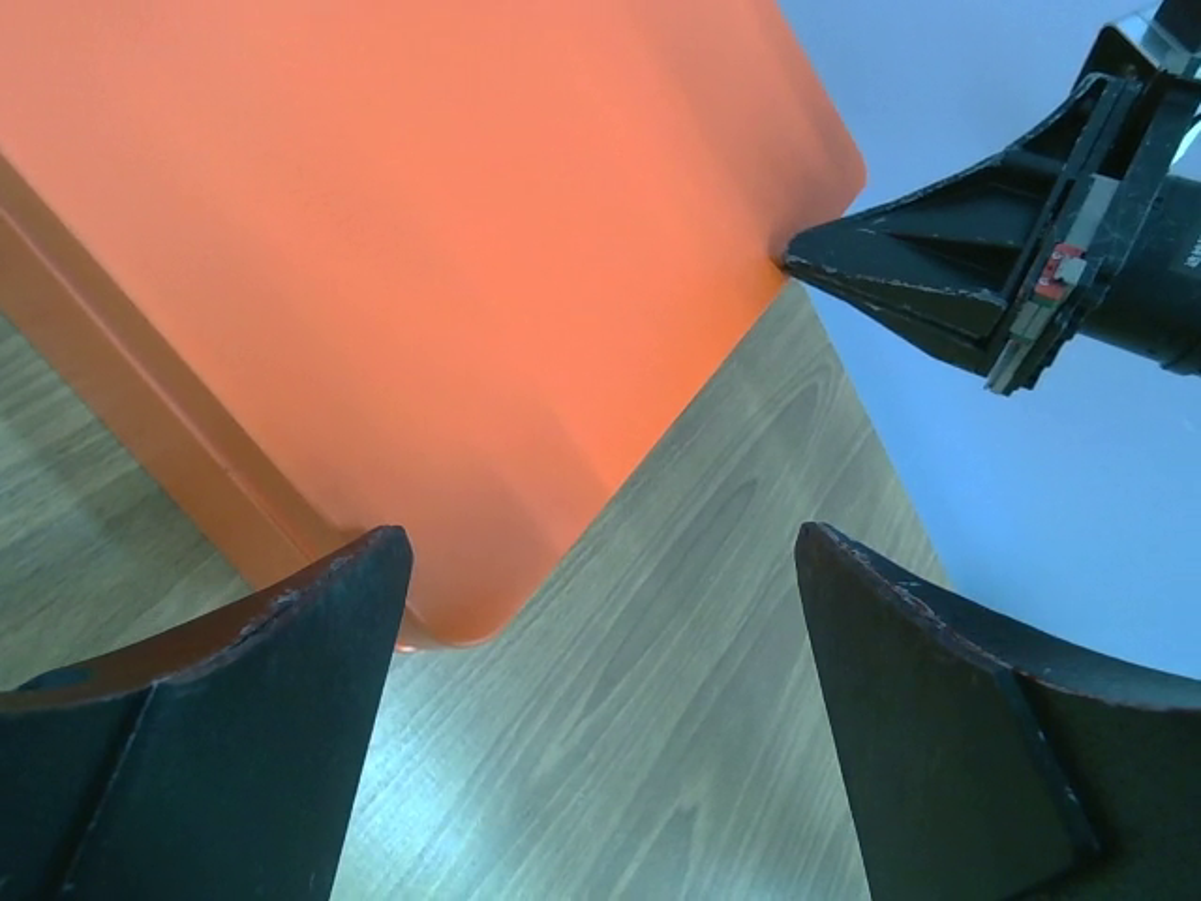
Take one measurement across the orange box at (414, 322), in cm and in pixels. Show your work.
Physical size: about 20.7 cm
Edges: (17, 322), (751, 322)
Apparent size = 751 - 17 = 734 px
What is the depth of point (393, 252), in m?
0.17
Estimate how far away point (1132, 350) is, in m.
0.25
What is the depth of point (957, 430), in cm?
51.1
